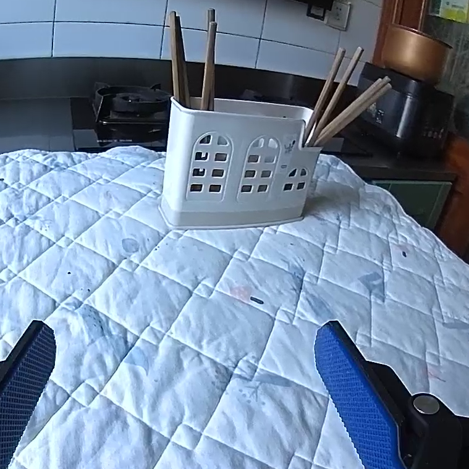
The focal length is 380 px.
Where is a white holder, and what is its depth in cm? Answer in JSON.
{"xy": [240, 168], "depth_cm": 42.8}
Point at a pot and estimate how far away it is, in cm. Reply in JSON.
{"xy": [408, 50], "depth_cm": 89.6}
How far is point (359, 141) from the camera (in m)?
1.015
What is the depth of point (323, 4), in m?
1.059
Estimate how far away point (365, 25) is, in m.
1.207
